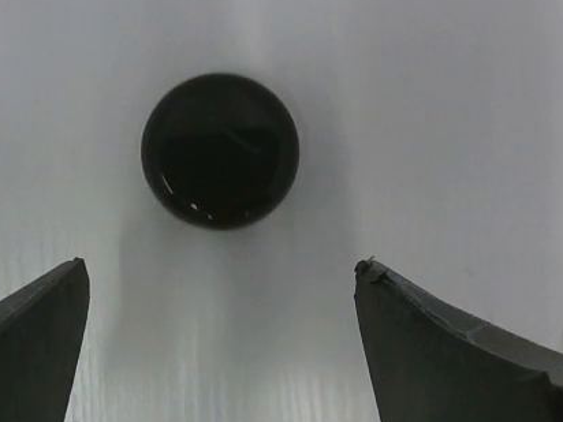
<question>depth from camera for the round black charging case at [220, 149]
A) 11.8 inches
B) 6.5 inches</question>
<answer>B</answer>
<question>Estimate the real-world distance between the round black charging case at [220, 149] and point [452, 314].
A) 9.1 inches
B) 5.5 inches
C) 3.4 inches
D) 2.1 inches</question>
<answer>C</answer>
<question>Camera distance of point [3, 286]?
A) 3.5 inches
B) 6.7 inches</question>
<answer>B</answer>
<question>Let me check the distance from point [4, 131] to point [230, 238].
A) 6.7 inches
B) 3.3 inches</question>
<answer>B</answer>
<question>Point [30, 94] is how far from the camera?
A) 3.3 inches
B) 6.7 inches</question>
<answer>B</answer>
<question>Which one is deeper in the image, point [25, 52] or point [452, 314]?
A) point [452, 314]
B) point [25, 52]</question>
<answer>B</answer>
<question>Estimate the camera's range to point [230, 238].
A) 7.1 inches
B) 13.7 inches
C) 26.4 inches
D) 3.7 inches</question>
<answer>A</answer>
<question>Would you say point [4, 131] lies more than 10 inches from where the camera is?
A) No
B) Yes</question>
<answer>A</answer>
